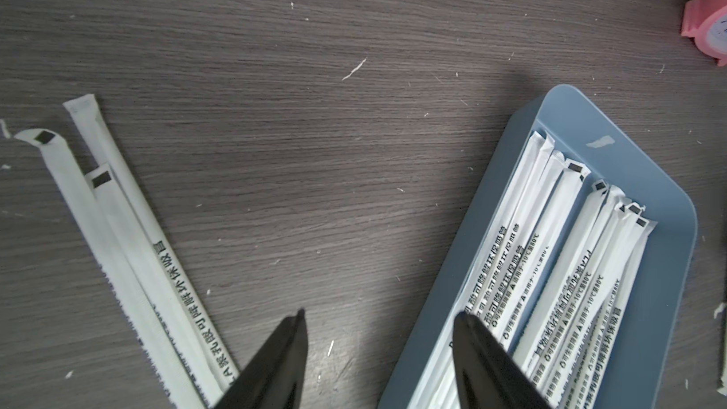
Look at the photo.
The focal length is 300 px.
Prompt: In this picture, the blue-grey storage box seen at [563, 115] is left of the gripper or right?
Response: right

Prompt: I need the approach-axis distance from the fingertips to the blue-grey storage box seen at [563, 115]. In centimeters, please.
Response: 16

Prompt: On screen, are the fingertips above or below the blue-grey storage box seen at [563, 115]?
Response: below

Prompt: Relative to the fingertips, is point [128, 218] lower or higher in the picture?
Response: higher

